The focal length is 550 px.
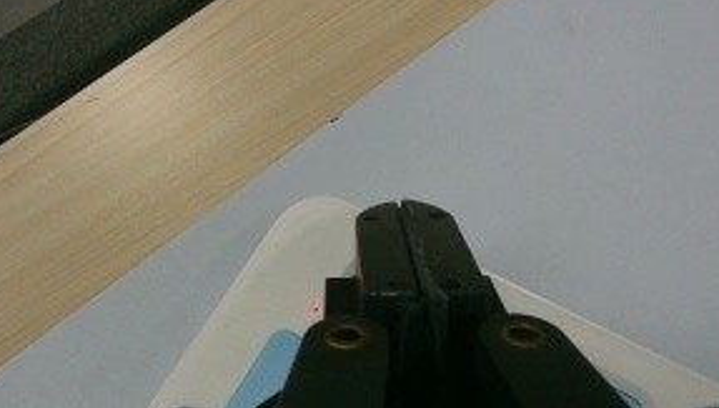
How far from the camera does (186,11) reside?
1.208 meters

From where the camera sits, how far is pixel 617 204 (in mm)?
146

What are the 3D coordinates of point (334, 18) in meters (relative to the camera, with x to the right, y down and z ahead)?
(-0.010, -0.074, 0.218)

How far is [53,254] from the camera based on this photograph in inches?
7.50

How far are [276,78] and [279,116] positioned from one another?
0.018 m

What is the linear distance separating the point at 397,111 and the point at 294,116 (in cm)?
4.9

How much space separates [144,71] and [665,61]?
18.9cm

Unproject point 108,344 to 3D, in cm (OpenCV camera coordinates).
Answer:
(-6.9, 3.9, 14.9)

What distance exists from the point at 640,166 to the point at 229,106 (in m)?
0.142

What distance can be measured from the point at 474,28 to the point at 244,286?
4.48 inches

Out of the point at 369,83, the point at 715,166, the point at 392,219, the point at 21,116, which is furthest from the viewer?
the point at 21,116

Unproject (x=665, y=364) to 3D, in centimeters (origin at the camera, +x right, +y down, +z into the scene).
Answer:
(5.6, 2.9, 9.9)

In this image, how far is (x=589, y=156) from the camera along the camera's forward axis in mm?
153

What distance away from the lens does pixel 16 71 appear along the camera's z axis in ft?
3.932

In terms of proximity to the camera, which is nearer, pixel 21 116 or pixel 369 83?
pixel 369 83

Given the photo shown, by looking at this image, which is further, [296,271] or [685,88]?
[685,88]

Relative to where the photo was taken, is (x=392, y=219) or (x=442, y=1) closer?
(x=392, y=219)

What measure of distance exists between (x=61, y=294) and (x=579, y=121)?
0.578 ft

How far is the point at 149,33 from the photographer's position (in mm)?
1190

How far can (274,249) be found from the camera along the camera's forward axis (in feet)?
0.395

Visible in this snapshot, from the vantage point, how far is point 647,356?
0.100m

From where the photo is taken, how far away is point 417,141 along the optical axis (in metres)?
0.162

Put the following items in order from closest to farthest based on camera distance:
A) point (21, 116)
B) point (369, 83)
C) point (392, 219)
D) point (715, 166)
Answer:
point (392, 219) → point (715, 166) → point (369, 83) → point (21, 116)
